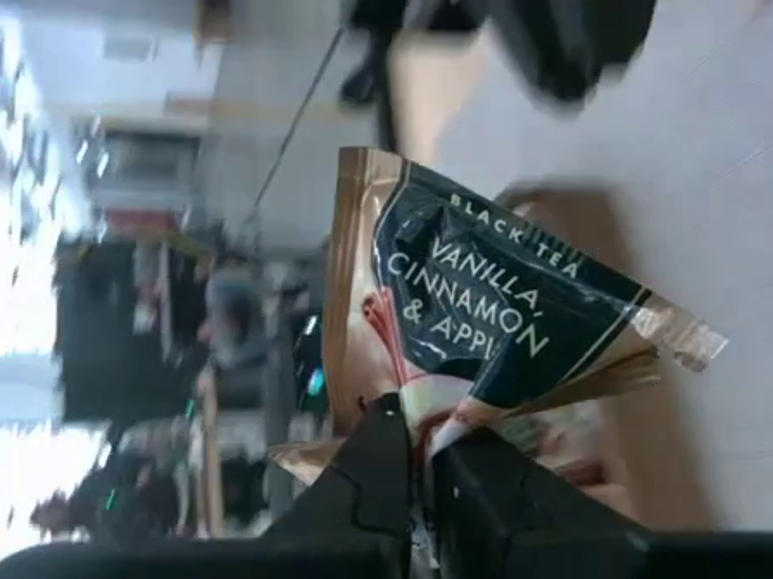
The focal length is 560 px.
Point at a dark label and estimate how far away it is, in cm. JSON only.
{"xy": [513, 311], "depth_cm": 9.1}
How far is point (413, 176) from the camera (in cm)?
10.9
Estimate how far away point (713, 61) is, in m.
0.259
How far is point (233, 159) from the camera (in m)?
5.467
